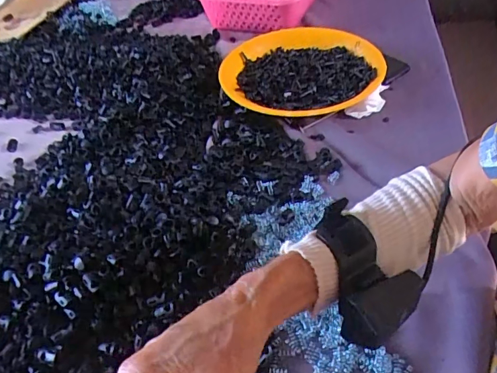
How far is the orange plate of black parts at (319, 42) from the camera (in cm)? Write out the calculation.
Edge pixels: (218, 71), (386, 71)
True size ≈ 26.0 cm
Size in the image = 386 - 218 = 168 px
Focal length ≈ 430 px
Depth = focal length × true size / size in the image = 430 × 26.0 / 168 = 66.5 cm
